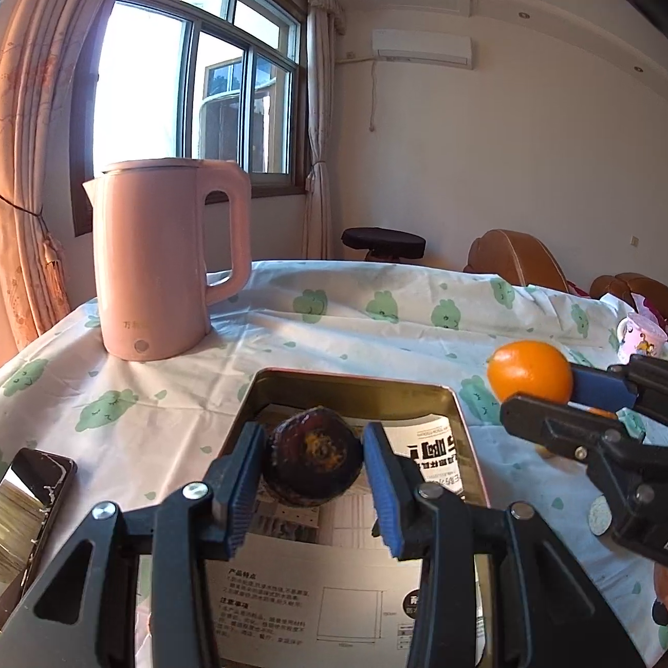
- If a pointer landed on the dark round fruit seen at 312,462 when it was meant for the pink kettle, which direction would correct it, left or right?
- left
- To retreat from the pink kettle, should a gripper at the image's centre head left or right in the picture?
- right
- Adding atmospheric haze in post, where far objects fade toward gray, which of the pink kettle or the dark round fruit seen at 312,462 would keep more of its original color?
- the dark round fruit
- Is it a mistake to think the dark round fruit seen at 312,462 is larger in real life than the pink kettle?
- yes
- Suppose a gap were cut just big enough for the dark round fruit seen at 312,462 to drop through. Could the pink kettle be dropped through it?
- no
